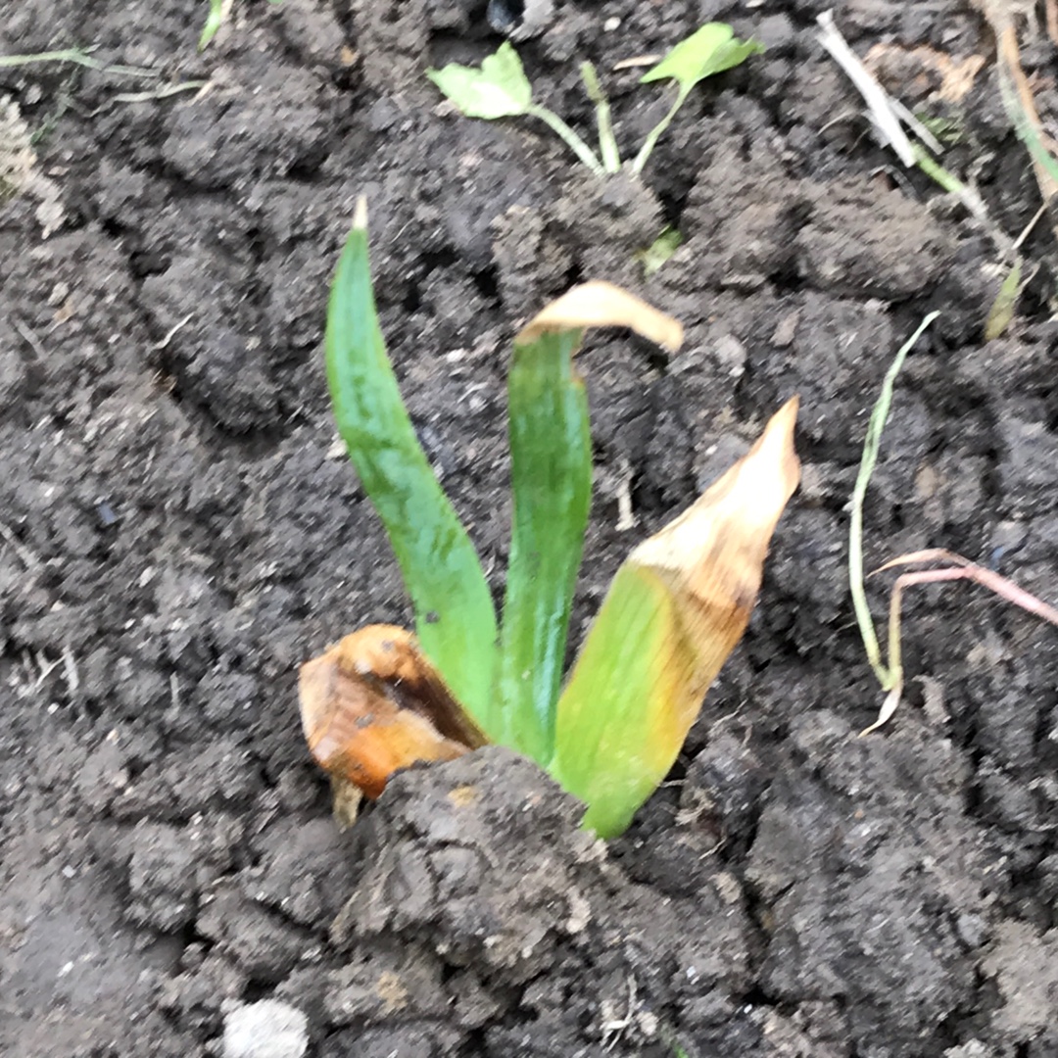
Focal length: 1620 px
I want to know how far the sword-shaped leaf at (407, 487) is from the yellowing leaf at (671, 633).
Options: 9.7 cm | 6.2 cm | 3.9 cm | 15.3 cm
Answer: 6.2 cm
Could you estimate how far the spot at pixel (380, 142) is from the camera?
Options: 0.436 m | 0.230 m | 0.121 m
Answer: 0.436 m
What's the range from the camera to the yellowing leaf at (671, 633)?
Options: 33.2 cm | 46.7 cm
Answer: 33.2 cm
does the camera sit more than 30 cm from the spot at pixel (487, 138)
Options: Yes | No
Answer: Yes
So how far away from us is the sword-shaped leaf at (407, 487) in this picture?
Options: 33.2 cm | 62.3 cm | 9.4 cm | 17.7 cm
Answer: 33.2 cm
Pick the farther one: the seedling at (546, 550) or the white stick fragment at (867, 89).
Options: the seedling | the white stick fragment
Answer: the white stick fragment
